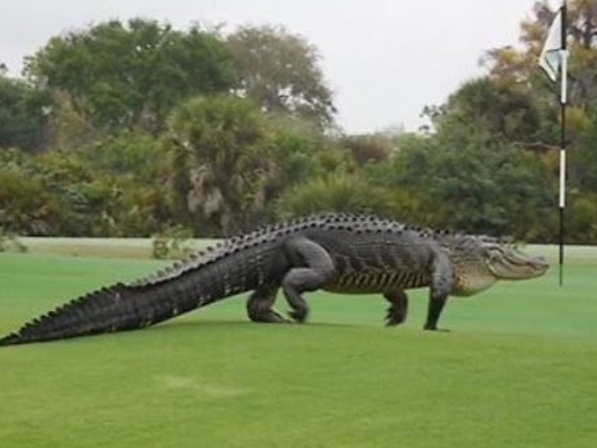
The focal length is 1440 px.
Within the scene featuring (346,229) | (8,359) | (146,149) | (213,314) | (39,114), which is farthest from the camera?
(39,114)

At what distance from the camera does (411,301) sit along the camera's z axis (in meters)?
15.7

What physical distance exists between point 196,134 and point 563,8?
2001cm

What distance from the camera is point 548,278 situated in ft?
69.1

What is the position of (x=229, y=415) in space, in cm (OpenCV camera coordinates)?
(-32, 90, 674)

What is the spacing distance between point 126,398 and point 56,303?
7.14m

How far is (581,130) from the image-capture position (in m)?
45.6

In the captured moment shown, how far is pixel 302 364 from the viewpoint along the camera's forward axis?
7.85 metres

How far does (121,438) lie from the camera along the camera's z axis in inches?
250

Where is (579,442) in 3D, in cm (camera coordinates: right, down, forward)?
(122, 95, 626)

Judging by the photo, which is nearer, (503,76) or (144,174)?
(144,174)

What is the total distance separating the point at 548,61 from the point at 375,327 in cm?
1260

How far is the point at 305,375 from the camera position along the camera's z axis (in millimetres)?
7580

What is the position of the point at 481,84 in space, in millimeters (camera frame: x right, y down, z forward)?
(6192, -4712, 48660)

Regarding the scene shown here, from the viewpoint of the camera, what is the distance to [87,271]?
64.6 ft

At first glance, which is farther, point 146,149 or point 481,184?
point 146,149

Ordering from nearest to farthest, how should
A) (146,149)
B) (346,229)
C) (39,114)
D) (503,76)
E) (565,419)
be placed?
(565,419)
(346,229)
(146,149)
(503,76)
(39,114)

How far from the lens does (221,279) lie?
9650 millimetres

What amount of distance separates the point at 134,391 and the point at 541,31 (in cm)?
5529

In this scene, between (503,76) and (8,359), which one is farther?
(503,76)

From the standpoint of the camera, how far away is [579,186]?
43885mm

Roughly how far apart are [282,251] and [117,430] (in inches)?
138

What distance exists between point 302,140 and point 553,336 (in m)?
35.4
